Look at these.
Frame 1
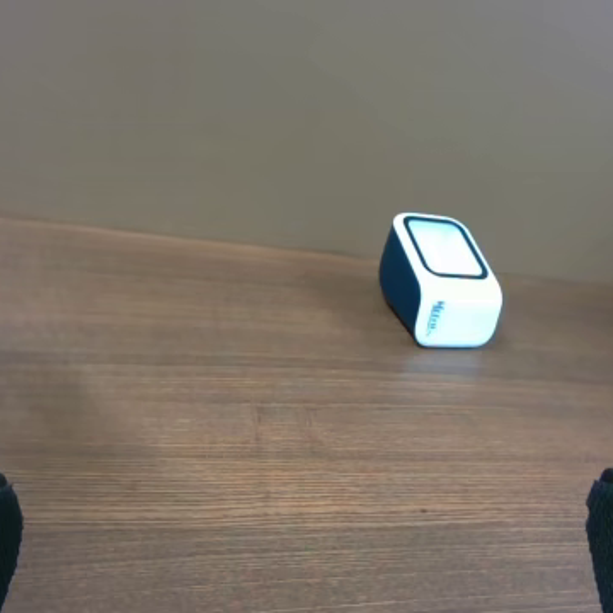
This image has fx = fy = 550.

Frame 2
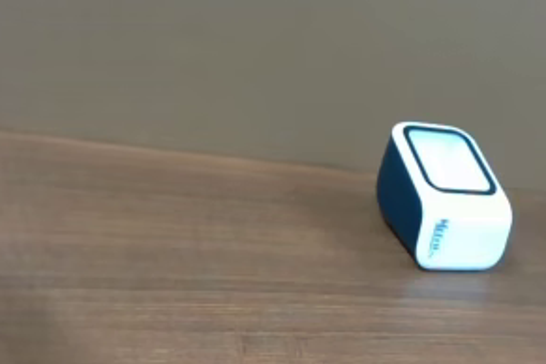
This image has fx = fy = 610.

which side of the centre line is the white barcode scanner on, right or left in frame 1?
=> right
